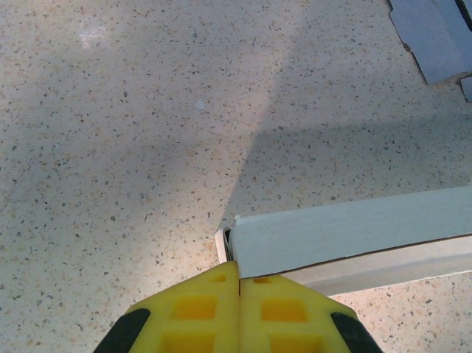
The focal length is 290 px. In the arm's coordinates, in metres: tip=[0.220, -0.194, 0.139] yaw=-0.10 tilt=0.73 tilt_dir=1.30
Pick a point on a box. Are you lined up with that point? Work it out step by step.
Box: pixel (354, 232)
Where the gripper would land, going straight down: (215, 263)
Offset right in the picture: about 0.041 m
Offset up in the picture: about 0.016 m
Picture right, in the arm's axes = (cos(yaw), sin(yaw)) = (cos(-0.10), sin(-0.10)) = (0.995, -0.100)
Picture up, in the arm's axes = (-sin(yaw), cos(yaw)) = (0.100, 0.995)
Move = offset right * picture right + offset up * picture up = 0.041 * (0.995, -0.100) + 0.016 * (0.100, 0.995) = (0.042, 0.012) m
New position = tip + move = (0.220, -0.194) + (0.042, 0.012) = (0.262, -0.182) m
Length of the move = sqrt(0.042^2 + 0.012^2) = 0.044 m
Lined up (within 0.02 m)? 0.044 >= 0.02, so no
